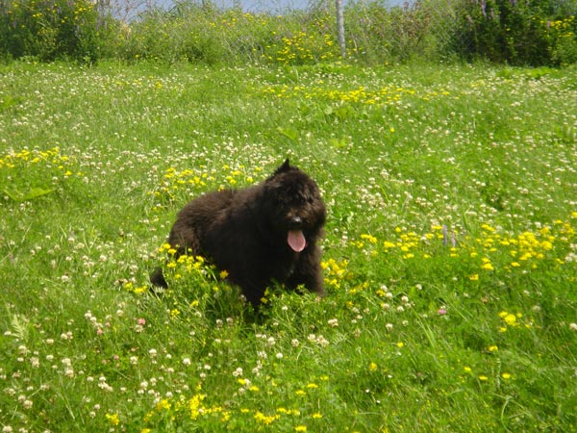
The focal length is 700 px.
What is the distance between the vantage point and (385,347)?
477cm

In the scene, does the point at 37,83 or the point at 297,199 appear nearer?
the point at 297,199

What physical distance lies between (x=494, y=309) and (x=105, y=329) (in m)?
2.99

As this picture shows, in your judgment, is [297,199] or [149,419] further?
[297,199]

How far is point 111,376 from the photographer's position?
4980 millimetres

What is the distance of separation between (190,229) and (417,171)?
329 cm

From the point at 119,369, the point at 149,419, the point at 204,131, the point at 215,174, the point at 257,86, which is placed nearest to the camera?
the point at 149,419

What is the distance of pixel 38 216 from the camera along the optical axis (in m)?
7.83

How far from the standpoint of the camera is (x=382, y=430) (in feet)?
13.2

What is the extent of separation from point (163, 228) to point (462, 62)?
1057 centimetres

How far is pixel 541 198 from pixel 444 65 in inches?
344

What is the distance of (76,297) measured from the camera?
5.93m

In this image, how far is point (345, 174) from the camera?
28.6ft

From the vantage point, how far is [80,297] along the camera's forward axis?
5.93 metres

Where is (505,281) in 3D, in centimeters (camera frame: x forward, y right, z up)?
(546, 170, -51)

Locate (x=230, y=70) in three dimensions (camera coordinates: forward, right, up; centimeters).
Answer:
(1558, -130, 326)

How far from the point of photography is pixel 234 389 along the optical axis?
481 centimetres

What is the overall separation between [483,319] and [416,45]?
1274 centimetres

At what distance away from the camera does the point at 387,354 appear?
15.1 feet

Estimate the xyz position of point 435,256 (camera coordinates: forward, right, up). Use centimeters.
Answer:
(618, 130, -35)

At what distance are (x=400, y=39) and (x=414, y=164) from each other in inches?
344

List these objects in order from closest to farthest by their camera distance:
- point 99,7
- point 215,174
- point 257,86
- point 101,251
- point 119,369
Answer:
point 119,369 → point 101,251 → point 215,174 → point 257,86 → point 99,7
